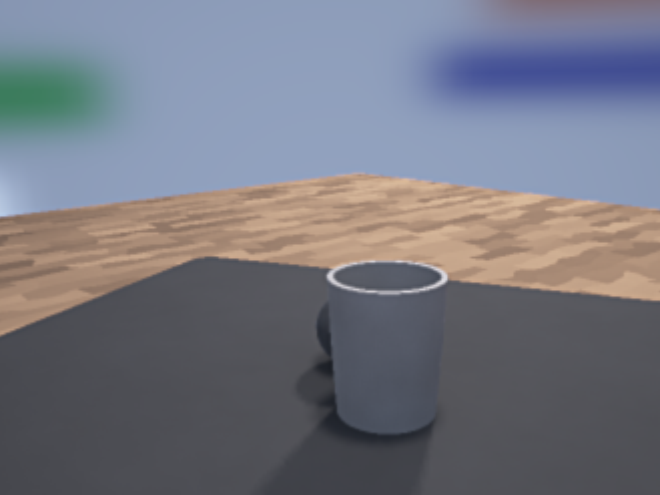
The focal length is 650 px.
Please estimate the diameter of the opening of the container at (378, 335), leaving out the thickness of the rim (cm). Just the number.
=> 4.6
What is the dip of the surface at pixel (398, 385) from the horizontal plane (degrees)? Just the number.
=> 86
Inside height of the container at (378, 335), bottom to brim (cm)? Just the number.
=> 5.4
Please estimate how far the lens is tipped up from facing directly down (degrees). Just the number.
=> 77
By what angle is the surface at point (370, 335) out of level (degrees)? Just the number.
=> 87
